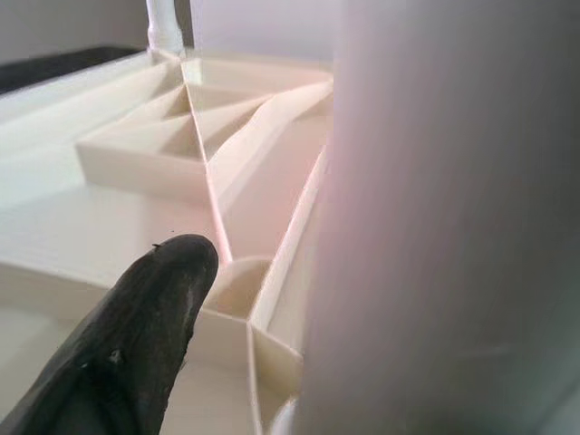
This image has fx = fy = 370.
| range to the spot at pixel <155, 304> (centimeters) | 7 |
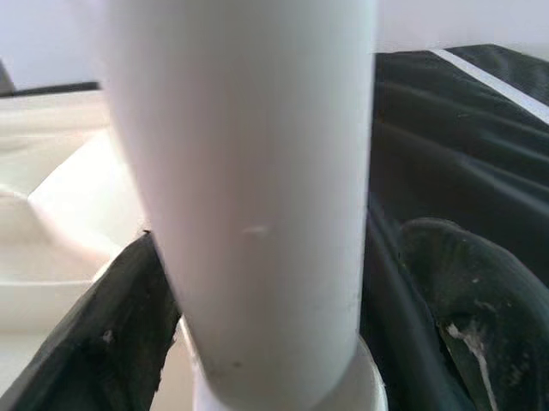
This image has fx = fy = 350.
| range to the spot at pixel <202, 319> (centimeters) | 6 |
